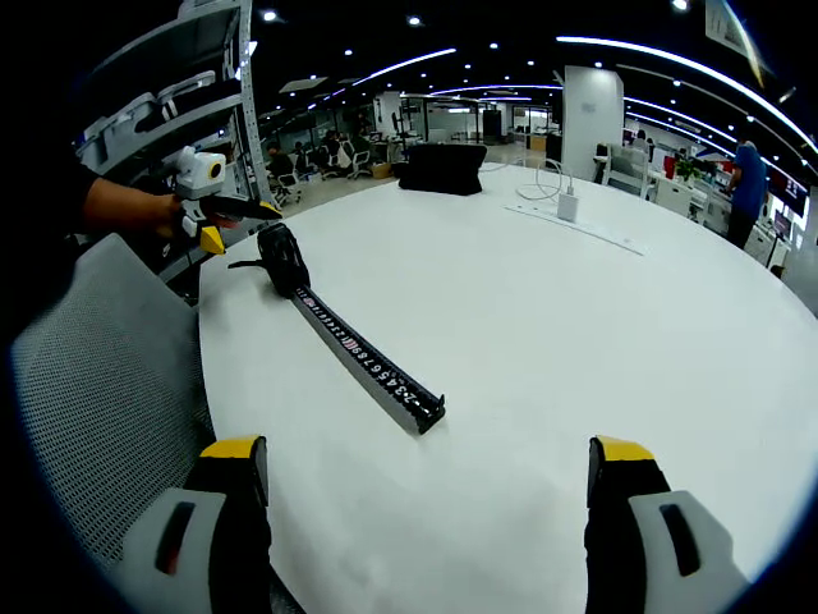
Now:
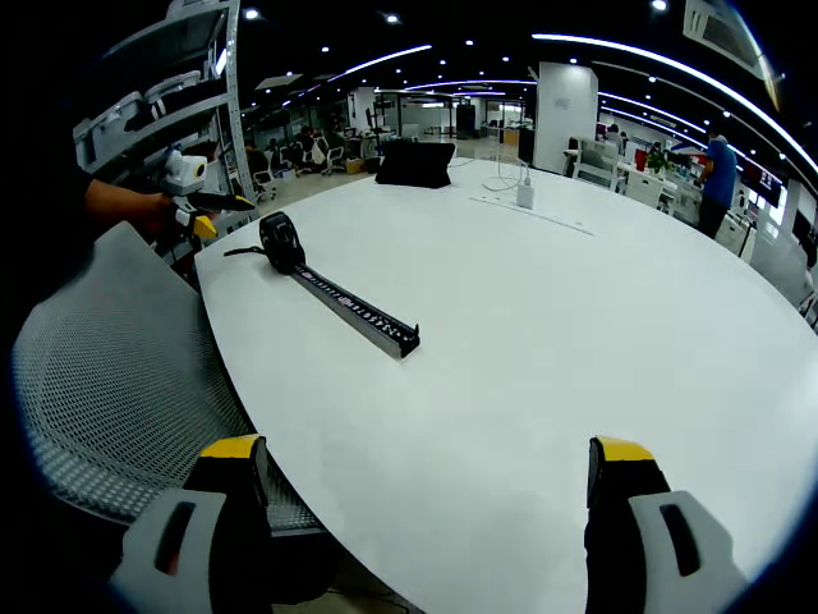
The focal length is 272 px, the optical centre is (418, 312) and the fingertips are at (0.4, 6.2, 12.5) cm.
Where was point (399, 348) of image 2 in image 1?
[416, 423]
